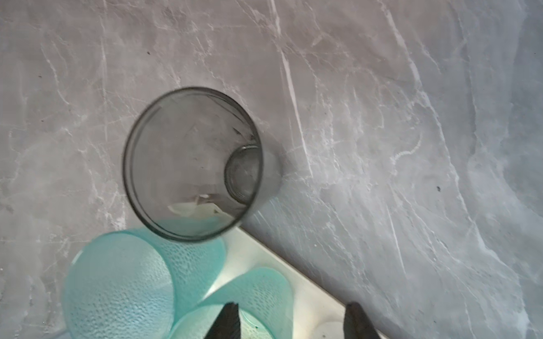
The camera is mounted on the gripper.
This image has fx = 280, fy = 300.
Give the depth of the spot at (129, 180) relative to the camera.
Somewhere near 171 millimetres.
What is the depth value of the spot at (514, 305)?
242 millimetres from the camera.
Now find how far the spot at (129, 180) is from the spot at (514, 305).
That's roughly 335 millimetres.
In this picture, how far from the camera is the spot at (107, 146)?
336 millimetres from the camera.
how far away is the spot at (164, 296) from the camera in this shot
The camera is 184 millimetres from the spot at (164, 296).
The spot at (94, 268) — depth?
Roughly 196 millimetres from the viewpoint.
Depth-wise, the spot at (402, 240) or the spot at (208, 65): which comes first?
Looks like the spot at (402, 240).
